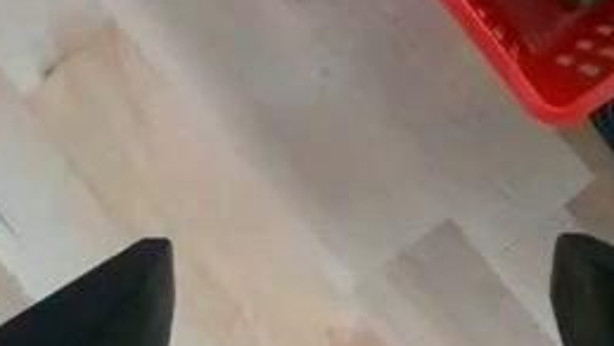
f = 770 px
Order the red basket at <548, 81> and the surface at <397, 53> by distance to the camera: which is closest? The red basket at <548, 81>
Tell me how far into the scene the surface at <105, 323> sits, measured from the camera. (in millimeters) 81 mm
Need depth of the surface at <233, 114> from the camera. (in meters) 0.259 m
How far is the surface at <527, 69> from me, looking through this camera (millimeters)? 199 mm
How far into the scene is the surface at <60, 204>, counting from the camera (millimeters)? 272 mm
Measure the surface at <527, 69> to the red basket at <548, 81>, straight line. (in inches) 0.5 in
